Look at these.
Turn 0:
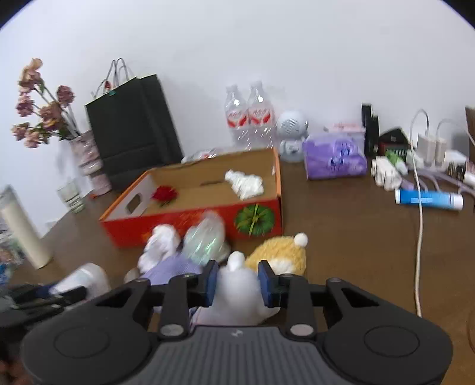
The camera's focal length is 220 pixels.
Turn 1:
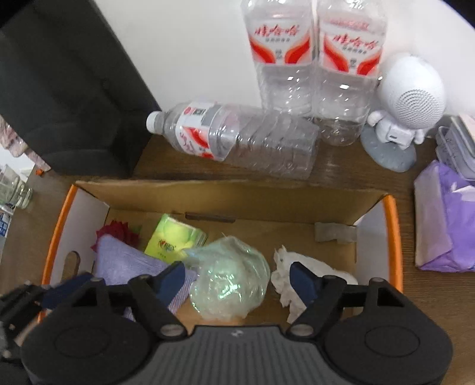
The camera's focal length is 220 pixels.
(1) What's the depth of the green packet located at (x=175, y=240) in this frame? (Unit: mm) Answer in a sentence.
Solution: The depth is 210 mm.
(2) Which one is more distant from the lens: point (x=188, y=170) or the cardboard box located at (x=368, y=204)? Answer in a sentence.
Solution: Point (x=188, y=170) is farther.
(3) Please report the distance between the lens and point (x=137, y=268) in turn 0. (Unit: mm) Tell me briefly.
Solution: 333 mm, roughly.
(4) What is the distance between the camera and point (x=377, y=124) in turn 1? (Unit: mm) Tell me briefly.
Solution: 211 mm.
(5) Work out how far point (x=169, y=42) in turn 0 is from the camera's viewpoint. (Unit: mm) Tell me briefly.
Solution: Depth: 477 mm.
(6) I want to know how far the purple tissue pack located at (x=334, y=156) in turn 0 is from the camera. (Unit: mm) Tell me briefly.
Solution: About 424 mm.
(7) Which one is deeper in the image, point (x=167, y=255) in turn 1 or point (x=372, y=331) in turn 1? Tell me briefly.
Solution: Probably point (x=167, y=255) in turn 1.
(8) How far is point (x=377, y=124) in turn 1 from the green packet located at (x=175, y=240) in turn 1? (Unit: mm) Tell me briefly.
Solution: About 265 mm, straight-line.
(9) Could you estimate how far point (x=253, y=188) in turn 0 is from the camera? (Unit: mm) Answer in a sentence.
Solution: I'd say 431 mm.
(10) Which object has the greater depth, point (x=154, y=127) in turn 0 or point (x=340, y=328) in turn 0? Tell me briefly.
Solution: Looks like point (x=154, y=127) in turn 0.
